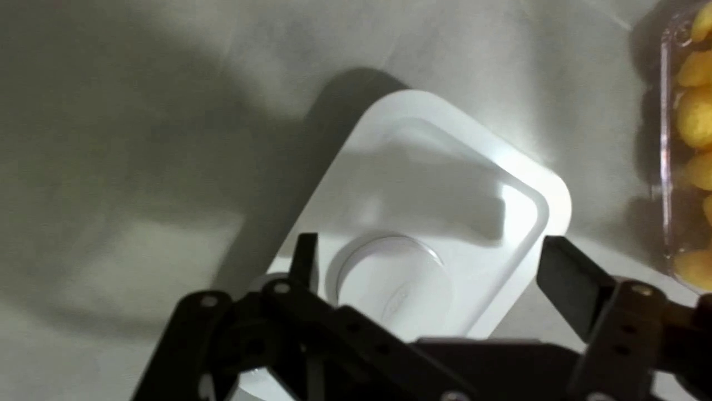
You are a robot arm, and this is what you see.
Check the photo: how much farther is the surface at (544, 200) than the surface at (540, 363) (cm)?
8.7 cm, approximately.
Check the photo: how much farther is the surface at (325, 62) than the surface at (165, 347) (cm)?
9.0 cm, approximately.
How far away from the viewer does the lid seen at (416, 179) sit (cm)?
About 17.6 cm from the camera.
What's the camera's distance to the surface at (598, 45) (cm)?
That's 18.8 cm.
